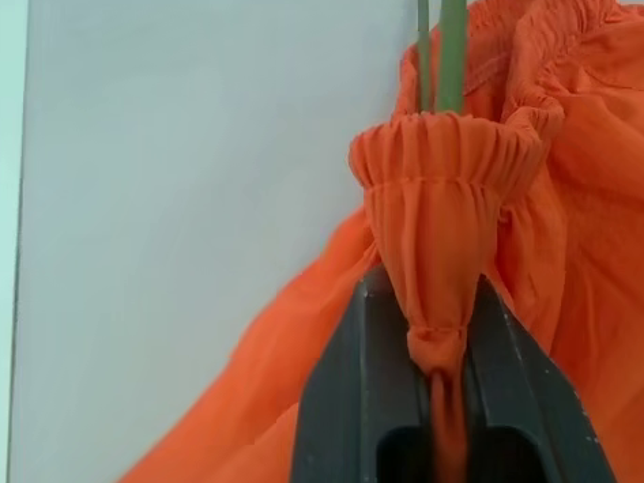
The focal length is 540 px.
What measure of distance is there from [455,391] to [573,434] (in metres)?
0.014

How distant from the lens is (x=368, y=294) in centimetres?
7.3

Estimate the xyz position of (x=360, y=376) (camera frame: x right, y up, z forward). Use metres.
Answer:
(0.005, -0.016, 0.064)

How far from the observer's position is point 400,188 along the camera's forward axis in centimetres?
7.0

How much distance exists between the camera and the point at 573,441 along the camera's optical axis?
58mm

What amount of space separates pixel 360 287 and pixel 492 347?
19 millimetres

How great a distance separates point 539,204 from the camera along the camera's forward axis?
98 millimetres

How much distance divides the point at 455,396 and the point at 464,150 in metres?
0.031

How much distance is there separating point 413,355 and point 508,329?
0.013 meters

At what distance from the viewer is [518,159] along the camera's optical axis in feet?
0.235

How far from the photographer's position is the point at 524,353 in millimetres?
65

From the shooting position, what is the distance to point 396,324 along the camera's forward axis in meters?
0.069

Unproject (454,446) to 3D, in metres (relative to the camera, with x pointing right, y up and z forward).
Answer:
(0.016, -0.025, 0.063)

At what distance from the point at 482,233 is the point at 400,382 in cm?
2.2

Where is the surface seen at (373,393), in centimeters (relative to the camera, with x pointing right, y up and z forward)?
(0.6, -1.8, 6.2)

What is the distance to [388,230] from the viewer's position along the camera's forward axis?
70 millimetres

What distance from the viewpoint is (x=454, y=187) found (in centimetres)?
6.8

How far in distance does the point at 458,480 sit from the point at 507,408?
0.011 metres
